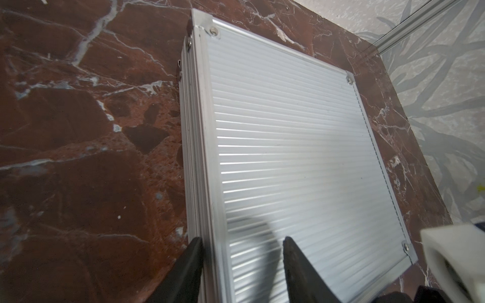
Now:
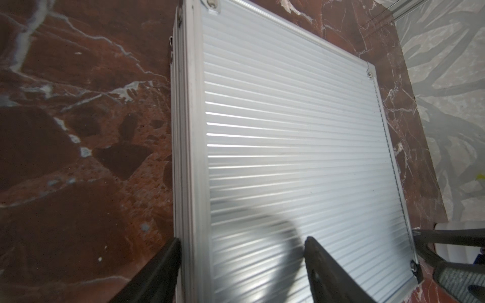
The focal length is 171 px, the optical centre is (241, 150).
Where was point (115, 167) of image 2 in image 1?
[138, 143]
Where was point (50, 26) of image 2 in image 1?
[102, 38]
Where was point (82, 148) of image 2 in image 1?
[114, 125]
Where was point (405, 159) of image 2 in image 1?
[403, 172]
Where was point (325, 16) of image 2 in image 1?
[315, 45]
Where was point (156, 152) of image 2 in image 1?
[172, 135]
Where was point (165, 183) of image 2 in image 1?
[177, 161]
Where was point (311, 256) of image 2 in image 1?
on the gripper
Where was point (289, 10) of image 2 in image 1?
[284, 40]
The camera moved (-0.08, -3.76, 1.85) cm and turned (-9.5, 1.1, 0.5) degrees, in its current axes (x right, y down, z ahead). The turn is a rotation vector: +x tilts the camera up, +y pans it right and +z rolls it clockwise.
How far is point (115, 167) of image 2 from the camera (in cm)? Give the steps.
Match in image 1: (138, 143)
Lens distortion: small
Corrected for the turn = (138, 143) rotated by (9.5, -1.1, -0.5) degrees = (131, 115)
Shift in y = 115 − 167 = -52 px
Pixels from centre = 115 − 150 = -35 px
Depth = (focal length × move down − pixels from centre × move ahead) / shift = (171 × (-3.76) − (-35) × 1.85) / (-52) = (-642.96 − (-64.75)) / (-52) = -578.21 / (-52) = 11.1 cm
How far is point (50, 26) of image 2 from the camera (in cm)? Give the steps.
Match in image 1: (102, 38)
Lens distortion: small, but non-square pixels can throw off triangulation
Depth by eye ≈ 10.8 cm
